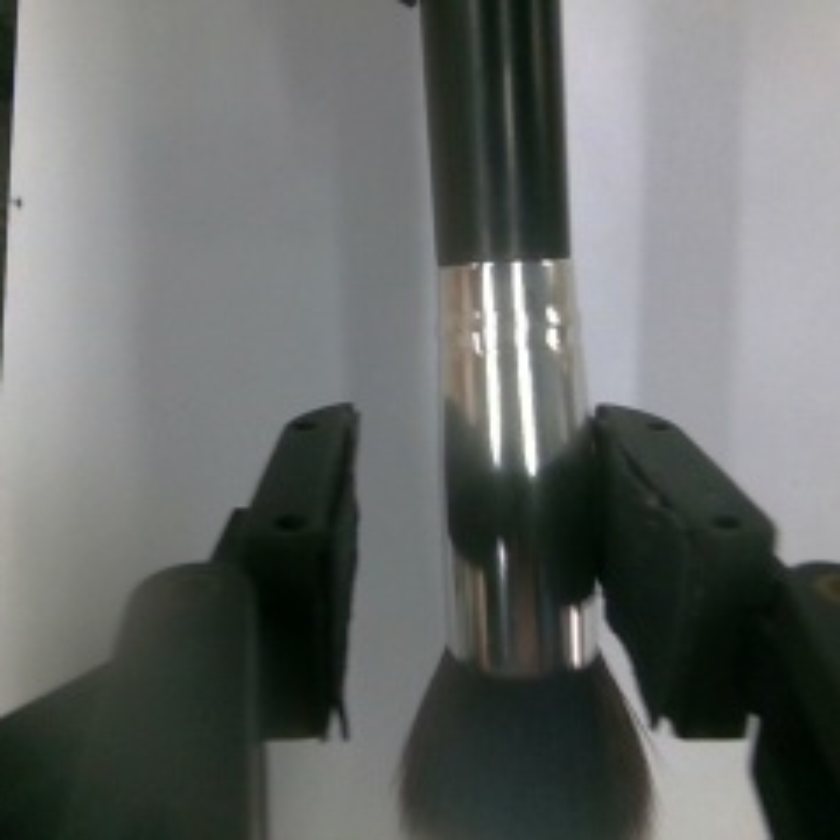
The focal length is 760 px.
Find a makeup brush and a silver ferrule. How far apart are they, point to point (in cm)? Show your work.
Makeup brush: at (526, 750), depth ~ 8.7 cm
Silver ferrule: at (516, 435), depth ~ 9.1 cm
Gap in the image plane ~ 3.6 cm
Depth gap = 9.1 - 8.7 = 0.4 cm
Total distance = sqrt(gap in the image plane**2 + depth gap**2) = sqrt(3.6**2 + 0.4**2) = 3.6 cm
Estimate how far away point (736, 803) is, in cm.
17.2
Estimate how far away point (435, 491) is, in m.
0.17
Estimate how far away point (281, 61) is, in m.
0.17
